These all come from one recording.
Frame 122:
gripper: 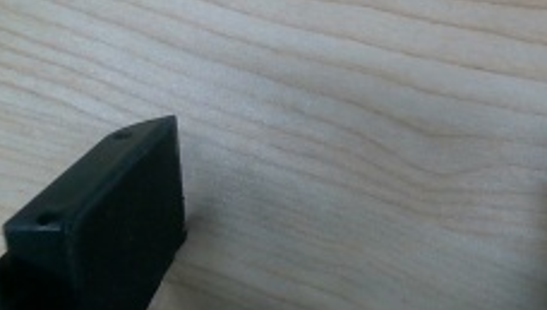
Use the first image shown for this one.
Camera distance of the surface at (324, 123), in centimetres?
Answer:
11.2 cm
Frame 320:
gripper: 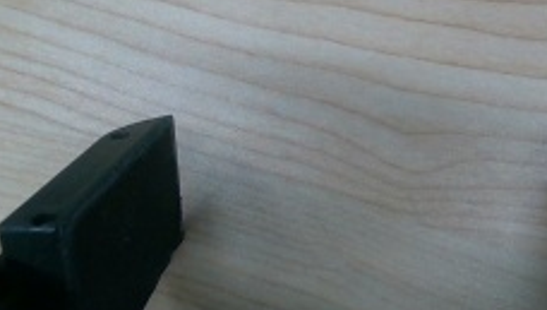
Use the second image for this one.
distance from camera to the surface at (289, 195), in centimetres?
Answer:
10.6 cm
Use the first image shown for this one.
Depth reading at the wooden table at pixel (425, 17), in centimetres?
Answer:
12.1 cm
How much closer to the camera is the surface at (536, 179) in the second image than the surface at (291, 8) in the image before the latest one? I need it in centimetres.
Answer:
2.5 cm
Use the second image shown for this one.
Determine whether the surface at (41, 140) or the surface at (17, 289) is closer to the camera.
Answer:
the surface at (17, 289)
